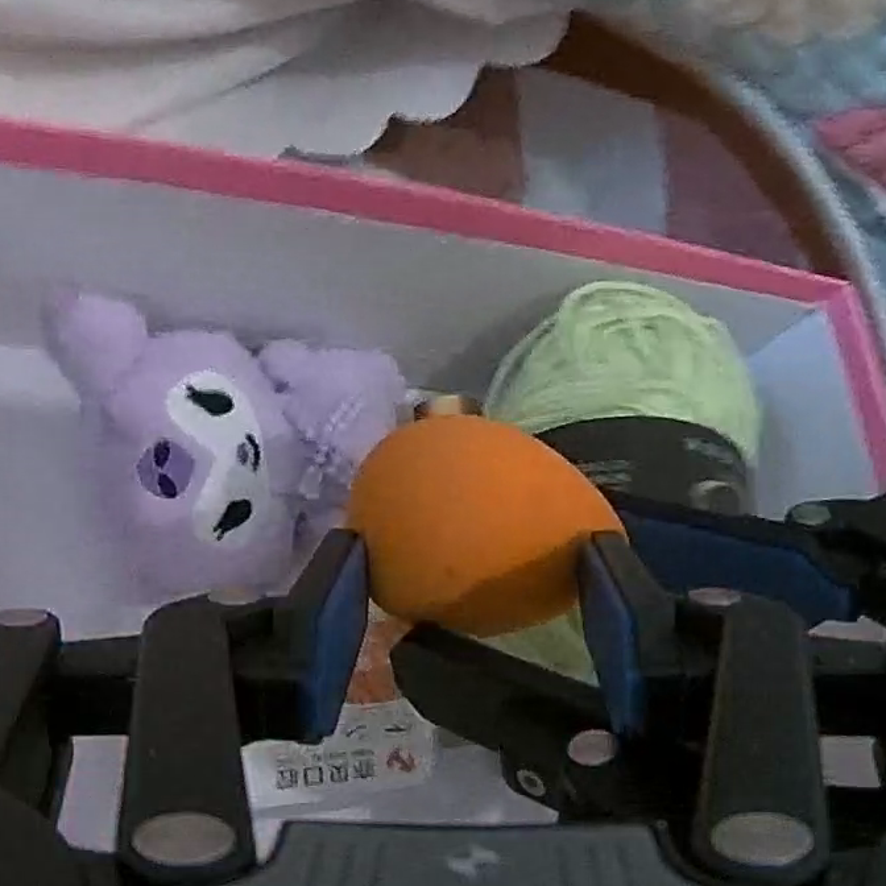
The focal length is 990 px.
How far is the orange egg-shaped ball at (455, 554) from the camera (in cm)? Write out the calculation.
Physical span ≈ 3.3 cm
Edge pixels: (414, 621), (530, 436)
Span in the image = √((530 - 414)² + (621 - 436)²) = 218 px
Distance = focal length × physical span / span in the image = 990 × 3.3 / 218 = 15.0 cm
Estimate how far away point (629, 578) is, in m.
0.119
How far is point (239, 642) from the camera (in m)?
0.100
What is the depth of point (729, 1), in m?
0.241
